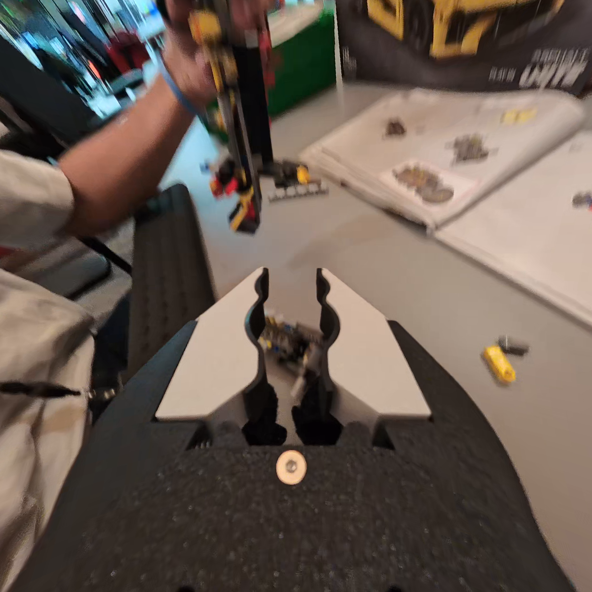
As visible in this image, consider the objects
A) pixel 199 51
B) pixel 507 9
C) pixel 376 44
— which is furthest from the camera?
pixel 376 44

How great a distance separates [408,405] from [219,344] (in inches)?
2.34

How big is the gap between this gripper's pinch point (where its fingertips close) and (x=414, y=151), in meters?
0.279

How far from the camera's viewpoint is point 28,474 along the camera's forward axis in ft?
0.681

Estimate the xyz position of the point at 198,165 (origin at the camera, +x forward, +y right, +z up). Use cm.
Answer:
(49.7, -19.6, 26.1)

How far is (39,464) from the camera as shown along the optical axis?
8.61 inches

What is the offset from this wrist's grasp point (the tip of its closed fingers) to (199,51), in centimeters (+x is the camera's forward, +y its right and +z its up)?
(8.9, -9.3, 22.2)

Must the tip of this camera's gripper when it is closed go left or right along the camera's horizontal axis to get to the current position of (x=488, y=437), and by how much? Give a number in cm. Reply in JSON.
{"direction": "right", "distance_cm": 4.6}

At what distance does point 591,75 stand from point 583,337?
0.308m

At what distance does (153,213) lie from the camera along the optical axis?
0.400 m

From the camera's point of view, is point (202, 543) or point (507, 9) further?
point (507, 9)

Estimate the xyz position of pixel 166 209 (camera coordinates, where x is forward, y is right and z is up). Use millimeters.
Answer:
(394, -205, 137)

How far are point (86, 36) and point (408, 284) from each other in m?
3.564

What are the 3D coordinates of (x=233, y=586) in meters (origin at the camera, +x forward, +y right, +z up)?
(0.037, -0.009, -0.043)

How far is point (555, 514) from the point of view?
0.431 feet

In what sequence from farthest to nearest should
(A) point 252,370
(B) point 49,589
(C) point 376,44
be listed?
(C) point 376,44 > (A) point 252,370 > (B) point 49,589

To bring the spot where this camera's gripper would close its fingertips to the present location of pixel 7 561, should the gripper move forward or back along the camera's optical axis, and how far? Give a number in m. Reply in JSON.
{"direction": "forward", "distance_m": 0.043}

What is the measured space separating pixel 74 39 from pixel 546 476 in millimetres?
4411

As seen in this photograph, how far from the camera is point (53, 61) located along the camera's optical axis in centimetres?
280.2

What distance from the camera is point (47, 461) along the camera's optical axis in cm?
22.2

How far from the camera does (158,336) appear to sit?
0.256 meters

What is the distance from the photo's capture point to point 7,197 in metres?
0.284

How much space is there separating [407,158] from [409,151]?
0.049ft

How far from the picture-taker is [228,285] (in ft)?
0.969

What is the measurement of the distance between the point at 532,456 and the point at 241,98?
28.7cm

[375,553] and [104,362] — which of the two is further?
[104,362]

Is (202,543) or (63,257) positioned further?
(63,257)
